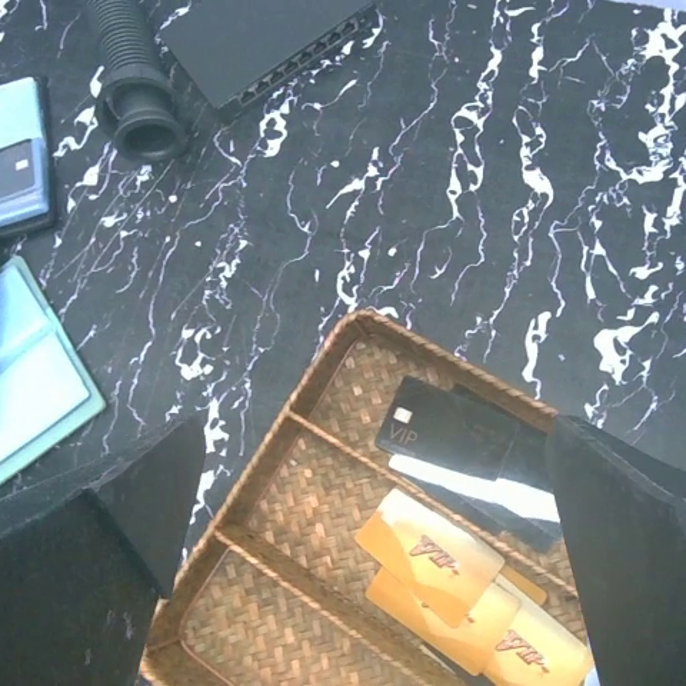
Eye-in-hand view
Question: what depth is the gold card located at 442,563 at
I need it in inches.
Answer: Roughly 15.7 in from the viewpoint.

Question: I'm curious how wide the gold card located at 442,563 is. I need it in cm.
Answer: 4.9 cm wide.

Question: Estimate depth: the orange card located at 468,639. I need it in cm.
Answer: Close to 38.5 cm.

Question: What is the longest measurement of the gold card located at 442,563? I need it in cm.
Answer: 8.5 cm.

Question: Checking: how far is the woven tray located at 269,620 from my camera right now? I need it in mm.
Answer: I'd estimate 408 mm.

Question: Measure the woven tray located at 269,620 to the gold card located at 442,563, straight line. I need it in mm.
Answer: About 121 mm, straight-line.

